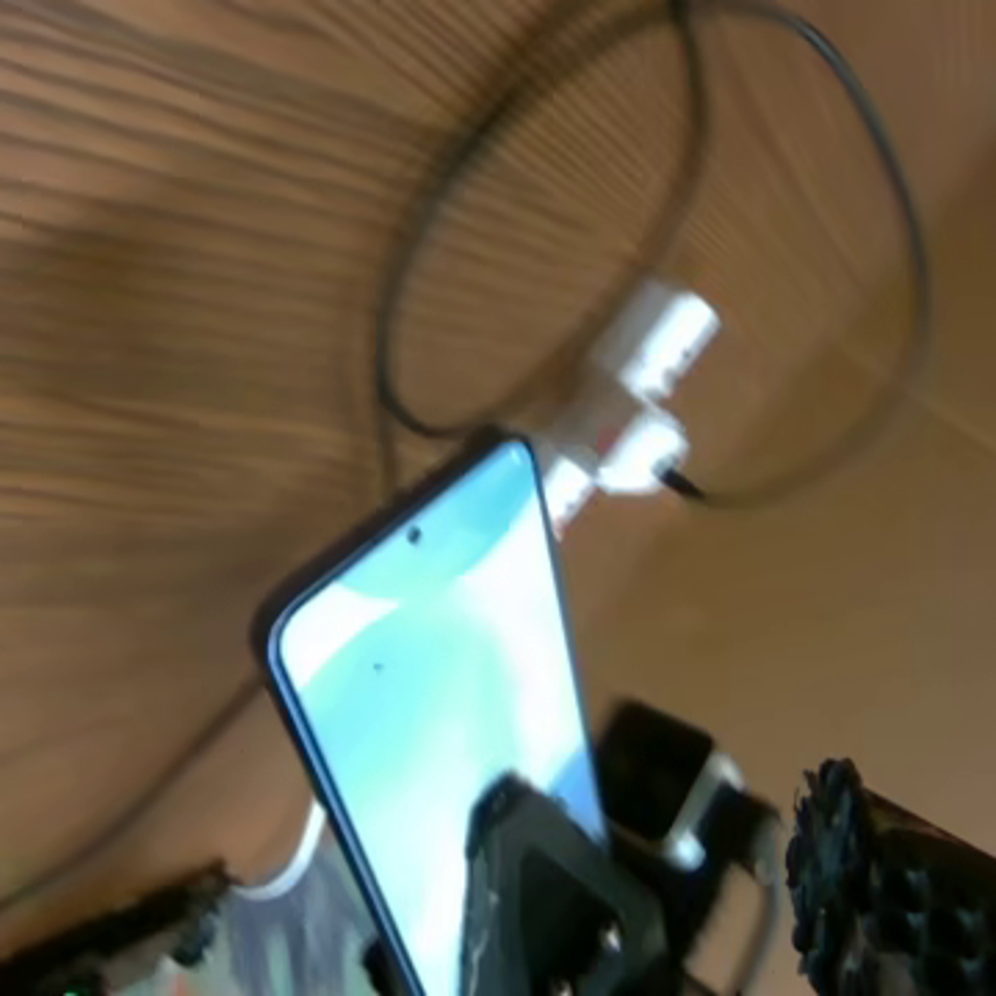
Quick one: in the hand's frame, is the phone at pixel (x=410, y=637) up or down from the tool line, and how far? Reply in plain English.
The up/down offset of the phone at pixel (x=410, y=637) from the tool axis, in the gripper's own frame, is 3 cm down.
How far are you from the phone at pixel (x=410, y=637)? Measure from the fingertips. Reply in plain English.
Measured from the fingertips, the phone at pixel (x=410, y=637) is 8 cm away.
